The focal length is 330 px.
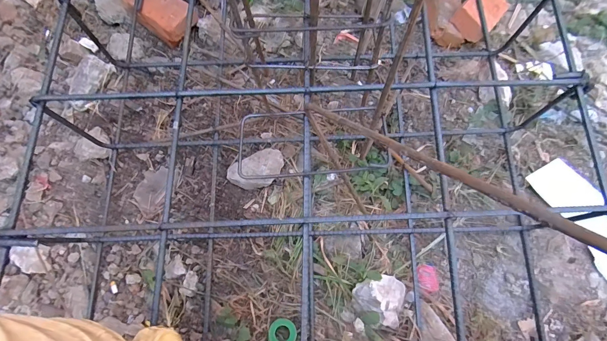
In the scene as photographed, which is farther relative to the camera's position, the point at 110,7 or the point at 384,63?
the point at 110,7

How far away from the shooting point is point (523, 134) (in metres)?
0.671

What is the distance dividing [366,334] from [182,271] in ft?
1.079

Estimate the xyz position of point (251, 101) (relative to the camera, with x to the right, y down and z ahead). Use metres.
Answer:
(-0.115, -0.151, 0.726)

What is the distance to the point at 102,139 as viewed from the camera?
0.659 meters

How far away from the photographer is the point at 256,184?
632 millimetres

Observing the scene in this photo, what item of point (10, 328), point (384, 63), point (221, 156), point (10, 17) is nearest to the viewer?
point (10, 328)

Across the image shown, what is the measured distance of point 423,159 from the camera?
271 mm

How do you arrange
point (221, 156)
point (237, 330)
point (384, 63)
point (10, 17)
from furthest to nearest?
point (10, 17), point (384, 63), point (221, 156), point (237, 330)

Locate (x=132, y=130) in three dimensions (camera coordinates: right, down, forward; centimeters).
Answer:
(-35.8, -8.3, 69.2)

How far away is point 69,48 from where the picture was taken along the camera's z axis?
775 millimetres

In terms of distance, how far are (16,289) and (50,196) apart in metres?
0.165

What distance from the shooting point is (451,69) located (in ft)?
2.374

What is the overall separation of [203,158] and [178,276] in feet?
0.746

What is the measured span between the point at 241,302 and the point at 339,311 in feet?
0.545

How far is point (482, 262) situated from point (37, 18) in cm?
115.7

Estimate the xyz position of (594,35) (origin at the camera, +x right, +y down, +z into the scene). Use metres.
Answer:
(0.687, -0.318, 0.782)

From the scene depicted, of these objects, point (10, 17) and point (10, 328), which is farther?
point (10, 17)

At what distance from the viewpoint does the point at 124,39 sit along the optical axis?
2.604ft

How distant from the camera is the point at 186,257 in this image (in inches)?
23.09

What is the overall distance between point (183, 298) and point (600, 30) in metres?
1.080

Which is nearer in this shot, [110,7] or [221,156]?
[221,156]

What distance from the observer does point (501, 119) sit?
654mm
